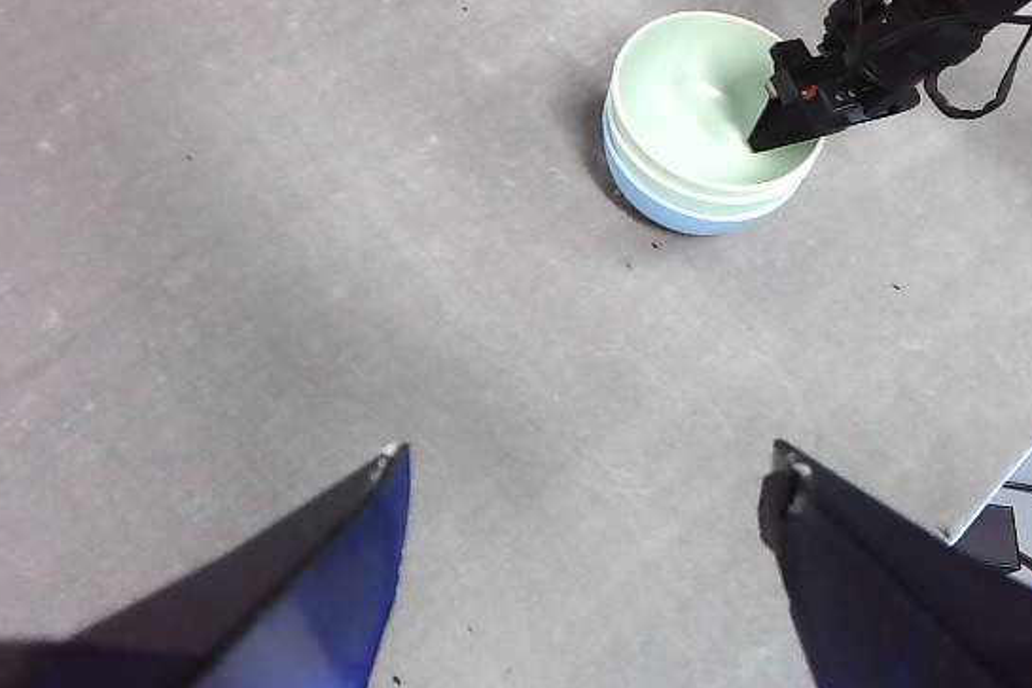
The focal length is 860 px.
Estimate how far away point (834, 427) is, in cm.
53.5
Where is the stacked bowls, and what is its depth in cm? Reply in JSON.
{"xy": [699, 127], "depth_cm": 57.0}
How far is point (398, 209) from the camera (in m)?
0.570
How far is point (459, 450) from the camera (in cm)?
50.0
